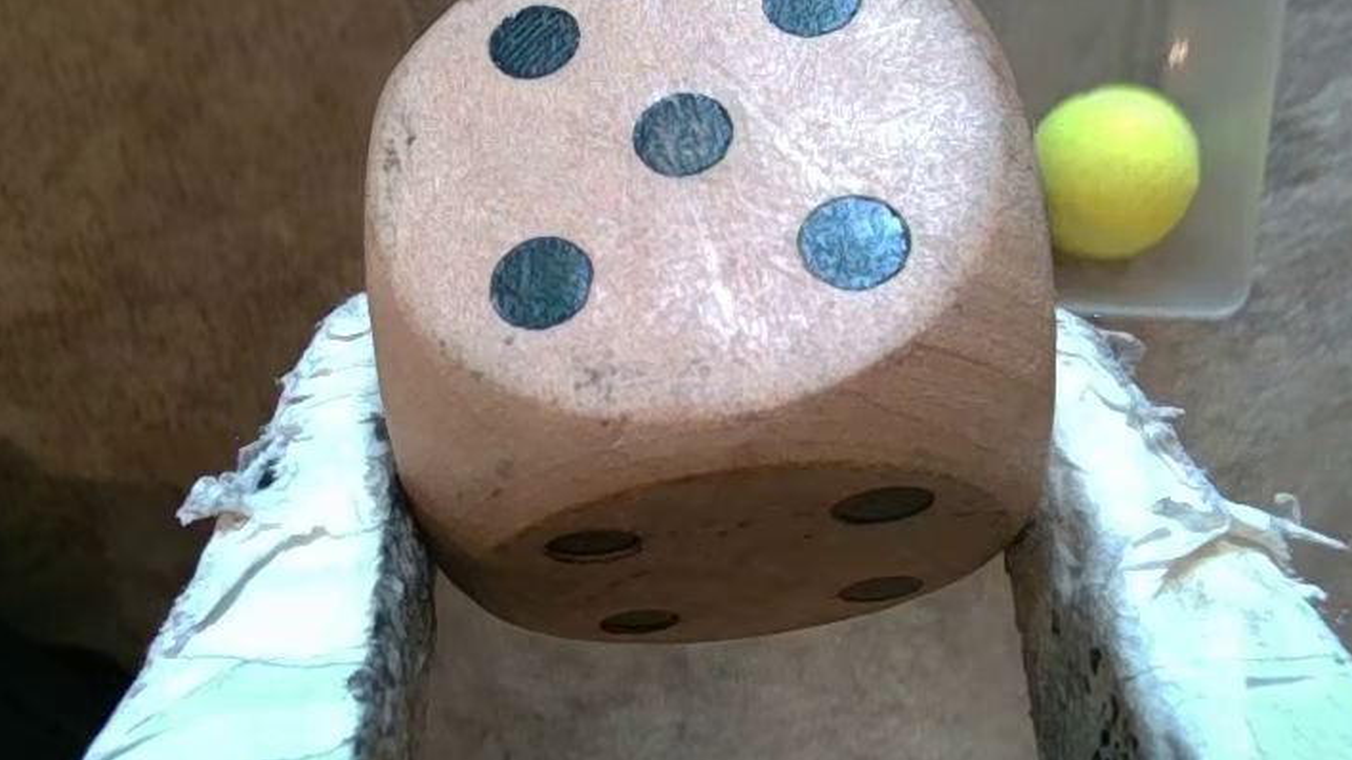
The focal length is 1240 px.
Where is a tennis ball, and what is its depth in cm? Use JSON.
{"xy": [1118, 147], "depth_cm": 46.5}
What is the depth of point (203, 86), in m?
0.524
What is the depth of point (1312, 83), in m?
0.519
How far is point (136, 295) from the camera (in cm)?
54.3
